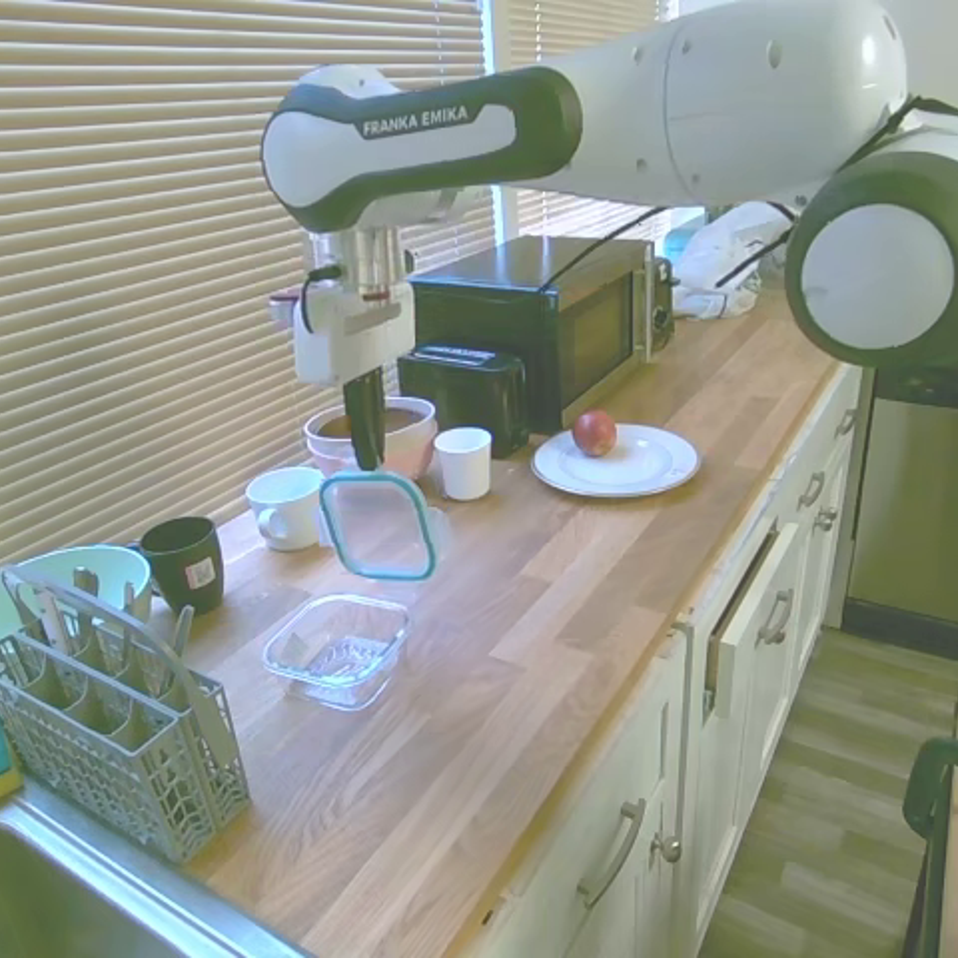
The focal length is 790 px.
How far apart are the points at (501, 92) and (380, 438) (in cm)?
38.3
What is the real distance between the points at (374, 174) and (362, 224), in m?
0.07
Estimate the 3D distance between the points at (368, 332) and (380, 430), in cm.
10.3
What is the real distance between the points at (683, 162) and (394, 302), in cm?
38.3
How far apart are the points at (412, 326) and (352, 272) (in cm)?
14.3
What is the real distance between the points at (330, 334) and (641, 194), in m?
0.29
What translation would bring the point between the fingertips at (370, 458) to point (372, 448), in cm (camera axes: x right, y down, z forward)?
0.5, -0.9, -1.5
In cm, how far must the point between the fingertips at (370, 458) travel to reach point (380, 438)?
2.4
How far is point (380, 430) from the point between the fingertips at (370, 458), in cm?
3.1
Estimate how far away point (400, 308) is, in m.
0.80
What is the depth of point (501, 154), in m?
0.48
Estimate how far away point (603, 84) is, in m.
0.46
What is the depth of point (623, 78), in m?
0.46
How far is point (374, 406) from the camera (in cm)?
76.0
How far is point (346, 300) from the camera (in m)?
0.68
